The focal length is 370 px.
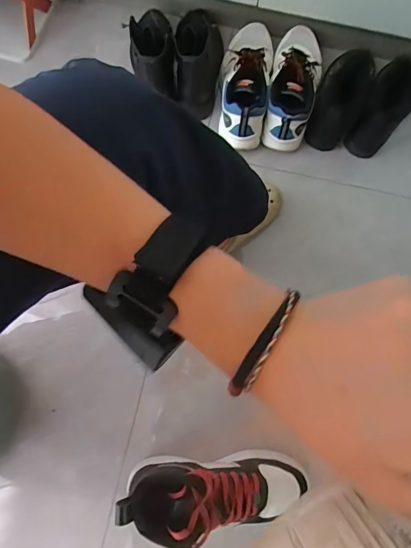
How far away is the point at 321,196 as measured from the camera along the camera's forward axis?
0.812 meters

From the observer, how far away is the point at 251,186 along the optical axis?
44.2 cm

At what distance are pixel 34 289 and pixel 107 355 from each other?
1.300 feet

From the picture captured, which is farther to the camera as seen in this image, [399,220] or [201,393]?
[399,220]

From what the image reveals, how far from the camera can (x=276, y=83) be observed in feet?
2.440

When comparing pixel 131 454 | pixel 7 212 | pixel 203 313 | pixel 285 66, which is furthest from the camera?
pixel 285 66

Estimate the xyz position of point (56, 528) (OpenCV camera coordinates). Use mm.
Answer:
(-265, 454, 657)

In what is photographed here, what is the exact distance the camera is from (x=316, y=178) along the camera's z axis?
81.7 cm

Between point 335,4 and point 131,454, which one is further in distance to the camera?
point 335,4

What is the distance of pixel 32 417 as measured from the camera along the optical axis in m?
0.668

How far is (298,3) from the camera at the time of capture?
3.619 ft

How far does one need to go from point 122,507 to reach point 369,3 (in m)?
1.525

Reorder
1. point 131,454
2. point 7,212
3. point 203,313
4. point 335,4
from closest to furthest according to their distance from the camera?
point 203,313 → point 7,212 → point 131,454 → point 335,4

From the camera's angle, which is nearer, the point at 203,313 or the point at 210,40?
the point at 203,313

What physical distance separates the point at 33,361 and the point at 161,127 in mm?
566

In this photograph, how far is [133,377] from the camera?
68.8cm

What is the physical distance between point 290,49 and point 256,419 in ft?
2.495

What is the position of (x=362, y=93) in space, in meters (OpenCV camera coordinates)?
(0.306, -0.352, 0.720)

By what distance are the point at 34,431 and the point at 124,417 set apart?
0.530ft

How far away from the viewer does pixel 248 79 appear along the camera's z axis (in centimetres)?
74.4

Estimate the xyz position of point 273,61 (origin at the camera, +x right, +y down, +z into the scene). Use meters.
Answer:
(0.150, -0.466, 0.808)

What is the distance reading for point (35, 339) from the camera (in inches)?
27.84

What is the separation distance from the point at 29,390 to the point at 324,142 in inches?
30.78
